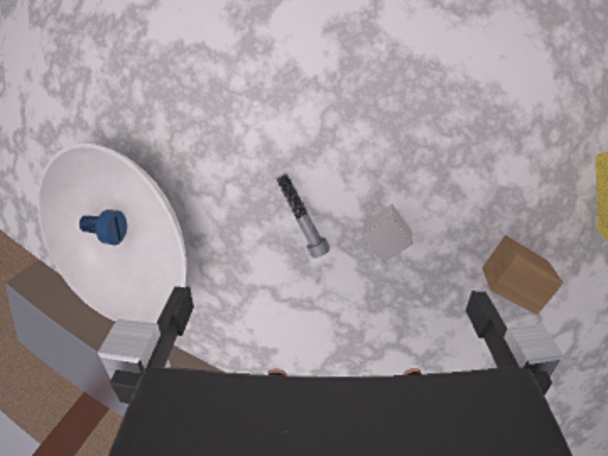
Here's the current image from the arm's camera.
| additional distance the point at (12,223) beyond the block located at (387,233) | 12.7 cm |
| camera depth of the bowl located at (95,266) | 31.9 cm |
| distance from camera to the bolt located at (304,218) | 25.2 cm |
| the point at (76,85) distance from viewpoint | 26.2 cm |
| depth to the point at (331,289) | 28.4 cm |
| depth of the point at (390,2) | 19.2 cm |
